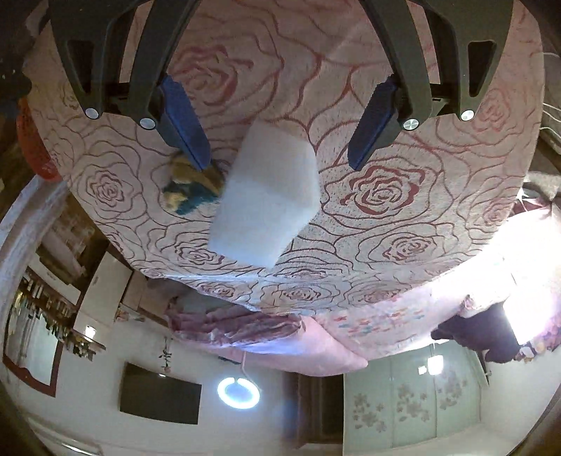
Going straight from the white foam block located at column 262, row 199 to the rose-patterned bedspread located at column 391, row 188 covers 13.3 cm.
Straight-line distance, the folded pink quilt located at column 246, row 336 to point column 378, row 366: 310.3 cm.
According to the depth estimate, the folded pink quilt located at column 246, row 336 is 75.6 cm from the camera.
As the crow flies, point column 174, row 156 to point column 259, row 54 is 11.1 cm.
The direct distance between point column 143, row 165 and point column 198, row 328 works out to 94.6 cm.
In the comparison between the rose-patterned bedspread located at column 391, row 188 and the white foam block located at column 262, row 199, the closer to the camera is the white foam block.
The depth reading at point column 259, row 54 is 10.7 cm.
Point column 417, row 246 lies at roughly 22.5 cm from the camera.
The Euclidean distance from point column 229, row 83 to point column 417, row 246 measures 25.8 cm.
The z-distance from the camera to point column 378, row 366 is 260.5 cm.
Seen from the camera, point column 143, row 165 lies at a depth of 17.4 cm.
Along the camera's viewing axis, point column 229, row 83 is 12.3 cm out.
